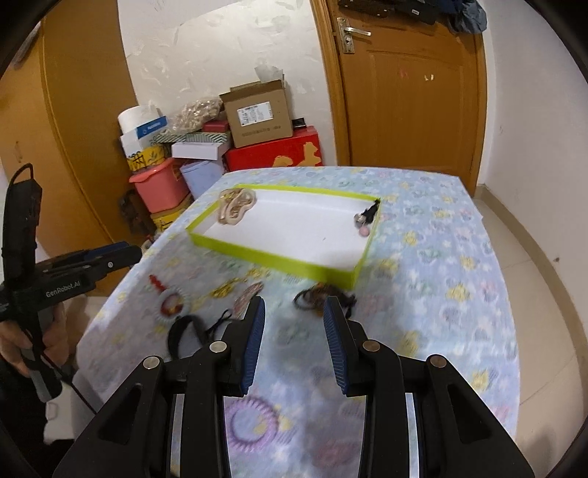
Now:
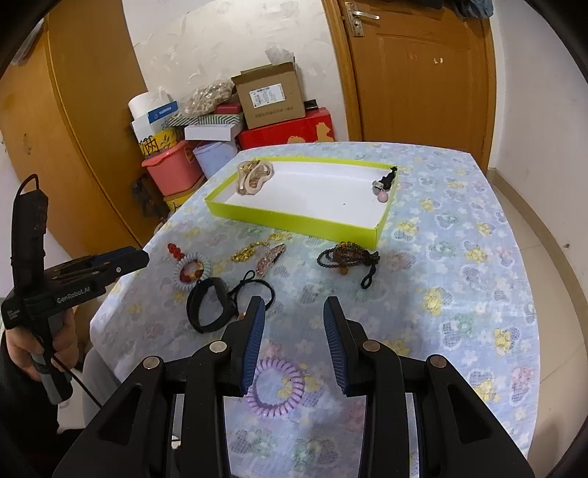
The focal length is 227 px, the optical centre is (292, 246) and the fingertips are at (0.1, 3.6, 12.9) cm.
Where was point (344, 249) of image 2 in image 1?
[321, 291]
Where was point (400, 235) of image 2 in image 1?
[380, 273]
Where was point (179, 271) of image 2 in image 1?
[161, 303]
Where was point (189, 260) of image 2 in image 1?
[169, 293]
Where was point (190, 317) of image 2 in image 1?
[171, 352]
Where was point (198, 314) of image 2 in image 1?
[177, 349]
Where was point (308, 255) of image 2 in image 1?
[285, 295]
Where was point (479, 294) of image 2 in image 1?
[458, 335]
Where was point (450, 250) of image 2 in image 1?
[431, 289]
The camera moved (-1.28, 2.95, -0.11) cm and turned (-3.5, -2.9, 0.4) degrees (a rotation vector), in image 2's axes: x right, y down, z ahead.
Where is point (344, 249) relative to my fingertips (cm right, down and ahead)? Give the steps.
Same point in image 1: (321, 291)
Lens distortion: small
With the camera's turn undone = (321, 291) rotated by (3.5, 2.9, -0.4) degrees = (333, 277)
Shift in y = 277 − 249 = 28 px
Pixels from centre = 277 − 246 = 31 px
Depth = (focal length × move down − pixels from centre × move ahead) ÷ shift = (227 × 2.95 − 31 × (-0.11)) ÷ 28 = (669.65 − (-3.41)) ÷ 28 = 673.06 ÷ 28 = 24.0 cm
Right of the camera = (x − centre x) × depth ÷ focal length = (344 − 292) × 24.0 ÷ 227 = 5.5 cm
Down from the camera = (y − centre y) × depth ÷ focal length = (249 − 246) × 24.0 ÷ 227 = 0.3 cm
Offset = (right, down, depth) − fingertips = (5.5, 0.3, 24.0) − (0.1, 3.6, 12.9) = (5.4, -3.3, 11.1) cm
If I closed now, would that point be between the fingertips? no
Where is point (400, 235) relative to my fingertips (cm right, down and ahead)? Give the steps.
Same point in image 1: (380, 273)
Lens distortion: too large to triangulate
Depth ≈ 24.8 cm
Right of the camera ≈ 12.8 cm
Down from the camera ≈ -1.3 cm
Offset = (right, down, depth) − fingertips = (12.8, -1.3, 24.8) − (0.1, 3.6, 12.9) = (12.7, -4.9, 11.9) cm
If I closed now, would that point be between the fingertips? no
